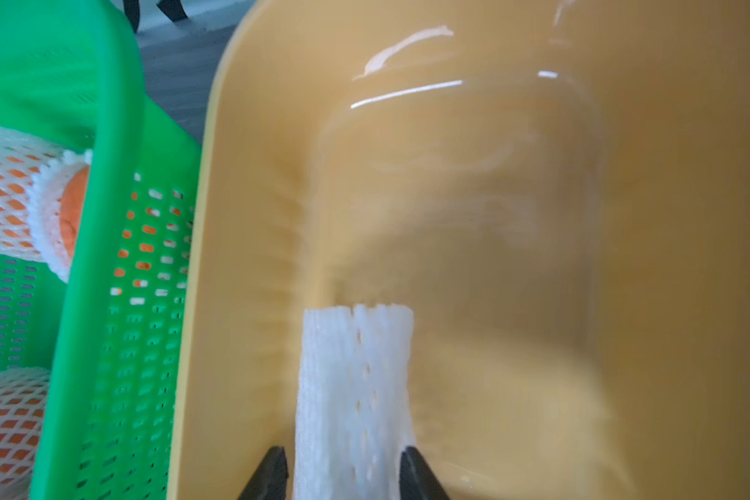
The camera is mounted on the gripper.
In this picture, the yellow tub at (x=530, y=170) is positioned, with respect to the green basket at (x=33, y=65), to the right.
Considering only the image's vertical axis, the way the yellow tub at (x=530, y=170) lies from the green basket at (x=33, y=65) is down.
